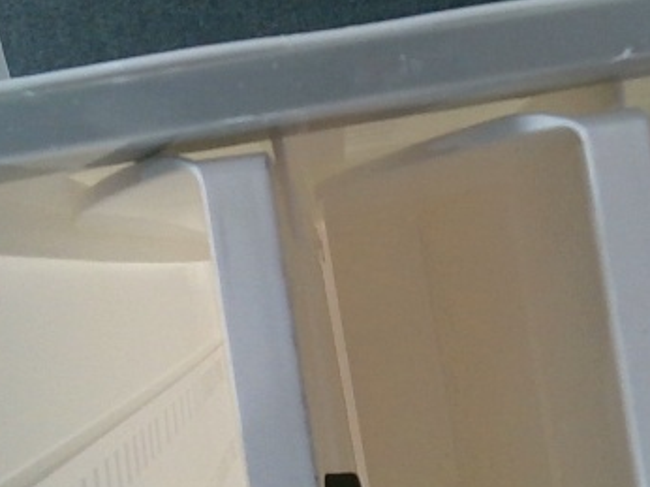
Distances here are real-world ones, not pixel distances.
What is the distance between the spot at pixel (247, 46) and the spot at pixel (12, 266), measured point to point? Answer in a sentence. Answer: The straight-line distance between the spot at pixel (247, 46) and the spot at pixel (12, 266) is 98 mm.
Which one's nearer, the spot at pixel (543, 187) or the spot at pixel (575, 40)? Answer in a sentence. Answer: For the spot at pixel (543, 187) versus the spot at pixel (575, 40), closer to the camera is the spot at pixel (575, 40).
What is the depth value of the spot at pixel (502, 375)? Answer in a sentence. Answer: Looking through the camera, the spot at pixel (502, 375) is about 192 mm away.
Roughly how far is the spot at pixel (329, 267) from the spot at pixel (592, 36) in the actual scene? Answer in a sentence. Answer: distance from the spot at pixel (329, 267) to the spot at pixel (592, 36) is roughly 103 mm
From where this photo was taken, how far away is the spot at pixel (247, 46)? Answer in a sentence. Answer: The spot at pixel (247, 46) is at a depth of 118 mm.
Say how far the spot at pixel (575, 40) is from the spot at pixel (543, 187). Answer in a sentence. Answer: The estimated distance from the spot at pixel (543, 187) to the spot at pixel (575, 40) is 35 mm.
